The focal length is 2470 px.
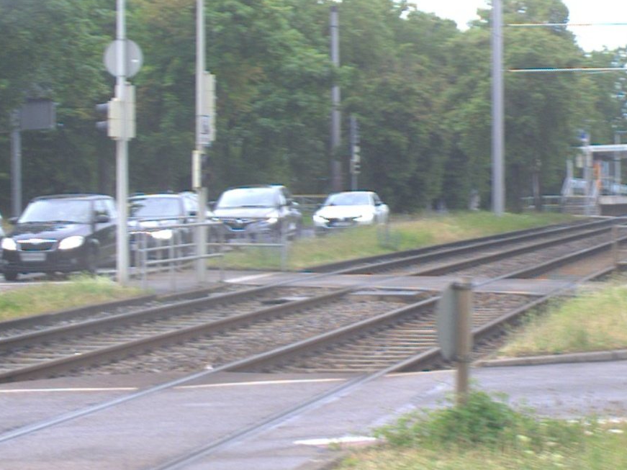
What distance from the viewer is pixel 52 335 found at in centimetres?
2878

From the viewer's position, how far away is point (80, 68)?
58.0 metres

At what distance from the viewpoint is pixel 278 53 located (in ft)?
250

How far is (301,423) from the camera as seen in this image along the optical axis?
1707 cm

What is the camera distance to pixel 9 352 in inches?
999

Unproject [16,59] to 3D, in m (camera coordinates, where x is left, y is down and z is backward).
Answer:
(6.87, -4.02, -56.95)

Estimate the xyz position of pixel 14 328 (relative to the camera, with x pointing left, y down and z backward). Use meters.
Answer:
(3.43, 1.06, -28.28)

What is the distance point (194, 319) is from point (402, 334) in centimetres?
446

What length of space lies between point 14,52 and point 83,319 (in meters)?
27.2

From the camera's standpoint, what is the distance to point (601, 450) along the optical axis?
12672 millimetres

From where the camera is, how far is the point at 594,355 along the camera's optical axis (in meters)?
21.5

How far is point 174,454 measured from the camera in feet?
48.8

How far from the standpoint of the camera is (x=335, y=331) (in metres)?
30.4

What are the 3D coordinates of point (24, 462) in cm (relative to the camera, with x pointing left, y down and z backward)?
(171, 134, -1462)

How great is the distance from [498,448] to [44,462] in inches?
124
